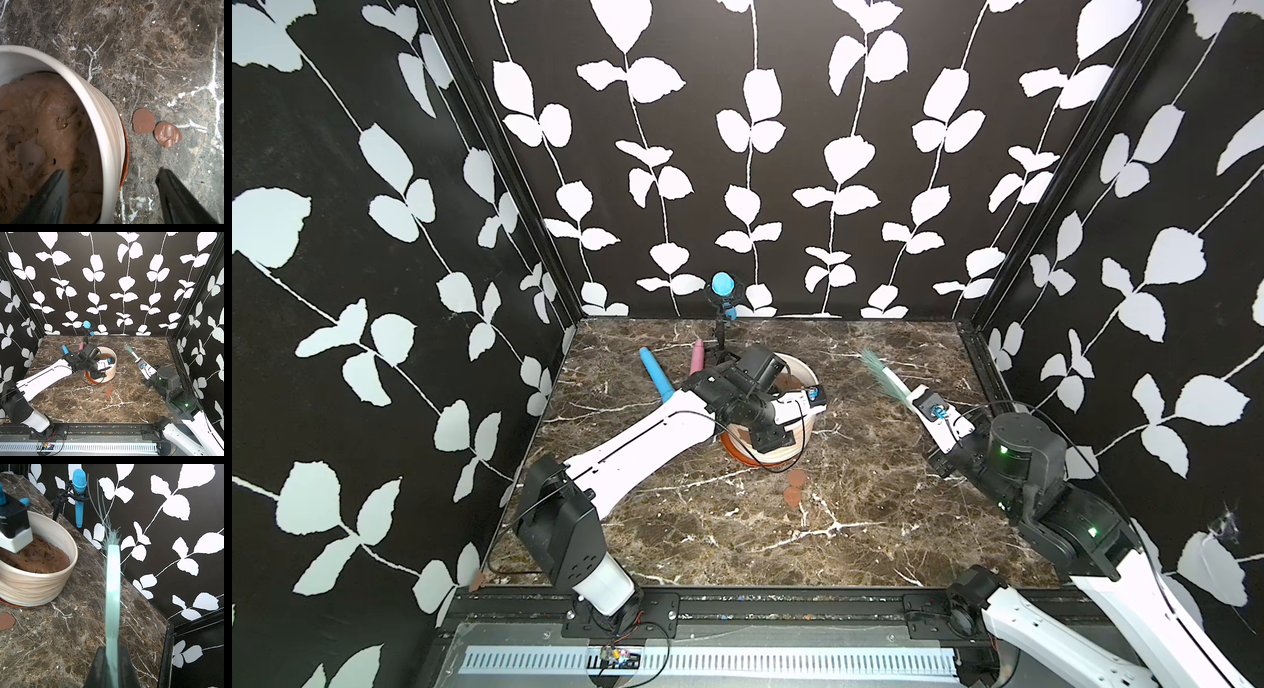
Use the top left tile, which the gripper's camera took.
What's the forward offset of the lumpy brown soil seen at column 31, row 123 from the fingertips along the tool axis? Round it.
To be level with the lumpy brown soil seen at column 31, row 123, the gripper must still advance 0.08 metres.
